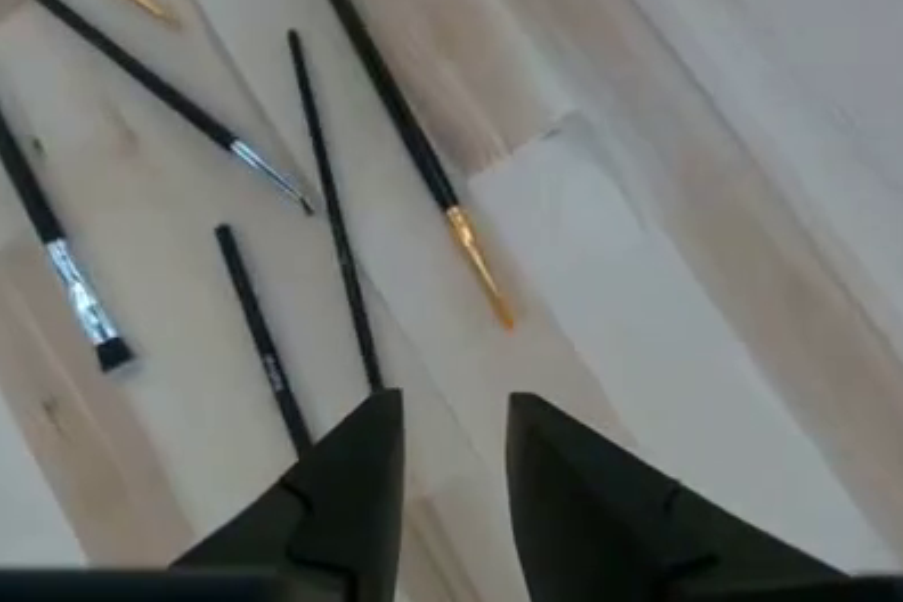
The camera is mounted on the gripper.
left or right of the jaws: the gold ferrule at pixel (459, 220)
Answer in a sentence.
From the hand's current position, the gold ferrule at pixel (459, 220) is to the right.
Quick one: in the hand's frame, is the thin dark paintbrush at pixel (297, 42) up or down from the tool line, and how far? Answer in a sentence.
The gripper's vertical error to the thin dark paintbrush at pixel (297, 42), expressed in its own frame, is 4.8cm up.
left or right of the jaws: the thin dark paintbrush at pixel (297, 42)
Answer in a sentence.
From the hand's current position, the thin dark paintbrush at pixel (297, 42) is to the left.
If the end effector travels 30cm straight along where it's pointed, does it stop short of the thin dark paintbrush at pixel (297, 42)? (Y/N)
N
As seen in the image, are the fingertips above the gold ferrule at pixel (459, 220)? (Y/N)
N.
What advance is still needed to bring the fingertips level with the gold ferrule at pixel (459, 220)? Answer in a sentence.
In the pointing direction, the distance still to close between the jaws and the gold ferrule at pixel (459, 220) is 14.0cm.
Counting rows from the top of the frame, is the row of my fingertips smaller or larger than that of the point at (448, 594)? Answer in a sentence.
The row number is smaller for the fingertips.
